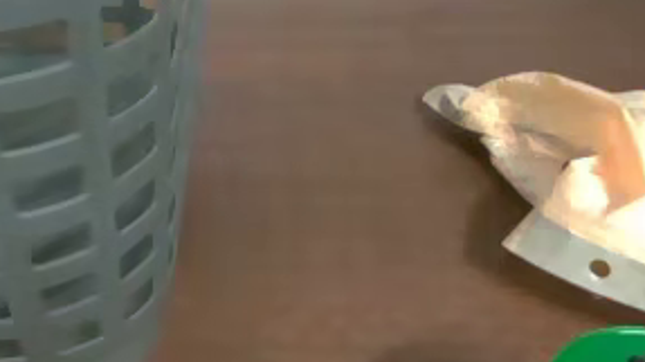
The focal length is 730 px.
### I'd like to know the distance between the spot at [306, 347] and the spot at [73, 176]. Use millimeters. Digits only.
138

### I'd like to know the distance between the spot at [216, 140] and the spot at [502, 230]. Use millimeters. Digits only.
164

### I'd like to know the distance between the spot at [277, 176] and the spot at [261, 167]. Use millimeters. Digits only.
11

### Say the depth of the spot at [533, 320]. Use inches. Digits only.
12.8

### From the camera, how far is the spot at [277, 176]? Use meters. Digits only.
0.397

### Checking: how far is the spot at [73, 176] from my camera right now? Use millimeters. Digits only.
207

